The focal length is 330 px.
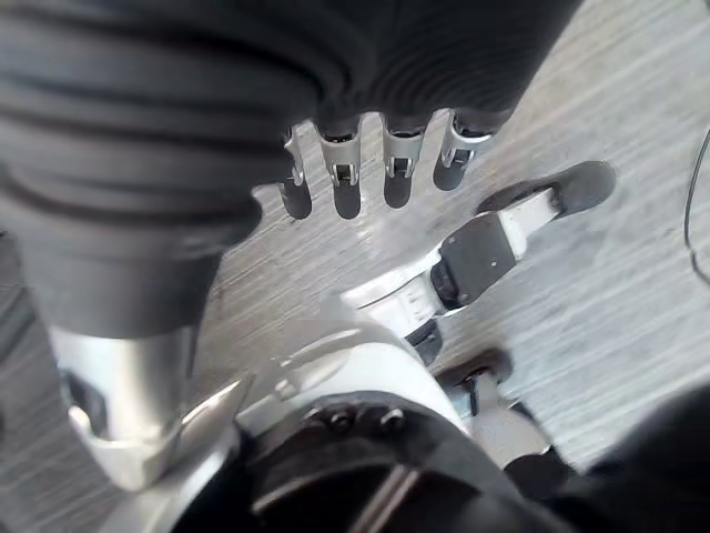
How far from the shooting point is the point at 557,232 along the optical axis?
0.584 m

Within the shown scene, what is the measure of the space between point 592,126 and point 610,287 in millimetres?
274

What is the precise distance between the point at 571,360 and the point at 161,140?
0.725 meters

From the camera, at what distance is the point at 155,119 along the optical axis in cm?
4.8

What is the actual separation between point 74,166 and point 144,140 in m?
0.011

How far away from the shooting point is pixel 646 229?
0.562 m

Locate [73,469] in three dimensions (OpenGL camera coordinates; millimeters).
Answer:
(-636, -446, -783)

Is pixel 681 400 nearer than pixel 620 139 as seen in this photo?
Yes

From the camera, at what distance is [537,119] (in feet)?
1.869

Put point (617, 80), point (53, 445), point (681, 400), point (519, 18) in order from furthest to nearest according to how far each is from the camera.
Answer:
point (53, 445), point (617, 80), point (681, 400), point (519, 18)

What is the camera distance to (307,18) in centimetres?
5.0

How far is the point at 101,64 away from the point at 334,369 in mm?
94

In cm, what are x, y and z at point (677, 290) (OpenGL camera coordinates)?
(56.6, -1.9, -56.5)

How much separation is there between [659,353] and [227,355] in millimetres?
808

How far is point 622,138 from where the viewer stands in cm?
55.3

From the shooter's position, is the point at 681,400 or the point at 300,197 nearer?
the point at 681,400

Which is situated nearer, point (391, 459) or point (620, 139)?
point (391, 459)

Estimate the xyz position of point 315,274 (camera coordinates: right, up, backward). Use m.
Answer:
(-0.058, 0.009, -0.661)

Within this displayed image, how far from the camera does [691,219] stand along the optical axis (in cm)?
55.0

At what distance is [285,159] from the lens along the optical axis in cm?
6.2

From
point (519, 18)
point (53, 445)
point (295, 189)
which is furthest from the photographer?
point (53, 445)

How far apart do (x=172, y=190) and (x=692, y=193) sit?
31.07 inches

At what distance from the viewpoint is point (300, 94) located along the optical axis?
0.057 meters
